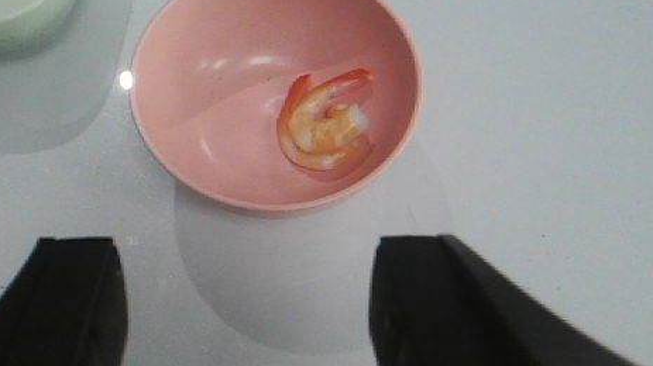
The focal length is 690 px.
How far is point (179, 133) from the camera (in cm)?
34.4
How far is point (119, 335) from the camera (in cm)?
11.4
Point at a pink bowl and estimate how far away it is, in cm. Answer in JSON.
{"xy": [209, 21], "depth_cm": 35.8}
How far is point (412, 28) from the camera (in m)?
0.401
